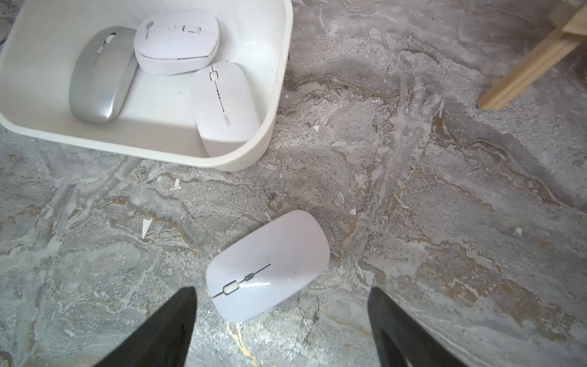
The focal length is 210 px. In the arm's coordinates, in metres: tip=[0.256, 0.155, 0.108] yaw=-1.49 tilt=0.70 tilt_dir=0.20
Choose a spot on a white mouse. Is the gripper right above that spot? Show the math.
White mouse: pixel (270, 264)
Spot straight below the gripper: (291, 269)
Gap right in the picture: about -0.018 m
Gap up in the picture: about 0.003 m
Picture right, in the arm's axes = (cos(yaw), sin(yaw)) = (cos(-1.49), sin(-1.49)) = (0.081, -0.997)
Picture up, in the arm's axes = (-sin(yaw), cos(yaw)) = (0.997, 0.081)
Move = gap right * picture right + gap up * picture up = -0.018 * (0.081, -0.997) + 0.003 * (0.997, 0.081) = (0.002, 0.018) m
Target = tip + move = (0.256, 0.155) + (0.002, 0.018) = (0.258, 0.173) m
Length of the move = sqrt(0.002^2 + 0.018^2) = 0.018 m
Lined up (within 0.02 m)? 0.018 < 0.02, so yes
